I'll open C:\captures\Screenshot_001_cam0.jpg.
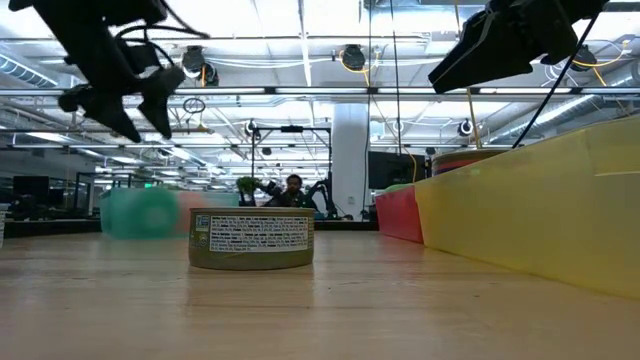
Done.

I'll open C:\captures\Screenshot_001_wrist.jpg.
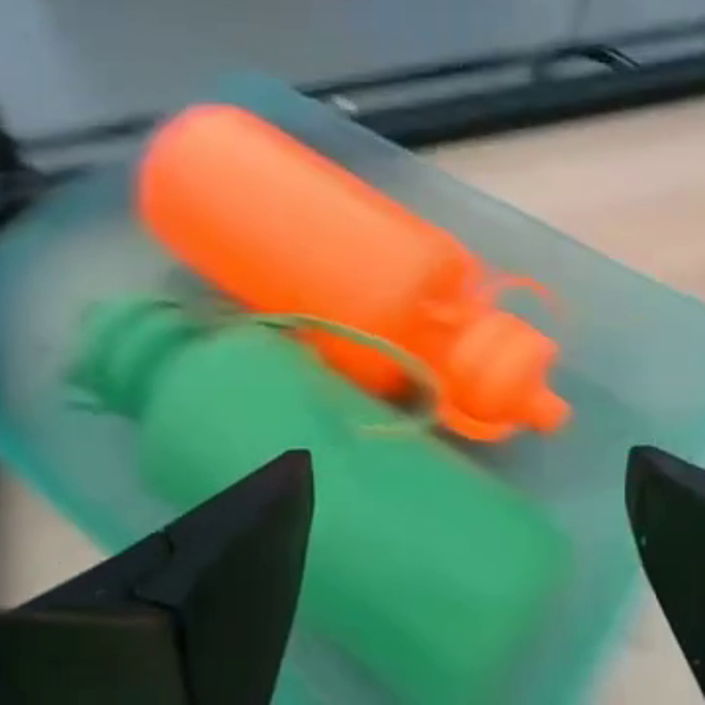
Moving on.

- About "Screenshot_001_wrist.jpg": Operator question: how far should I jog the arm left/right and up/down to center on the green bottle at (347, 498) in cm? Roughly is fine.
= left: 3, down: 4
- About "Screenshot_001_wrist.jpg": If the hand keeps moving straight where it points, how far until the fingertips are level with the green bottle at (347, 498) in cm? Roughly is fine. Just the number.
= 6
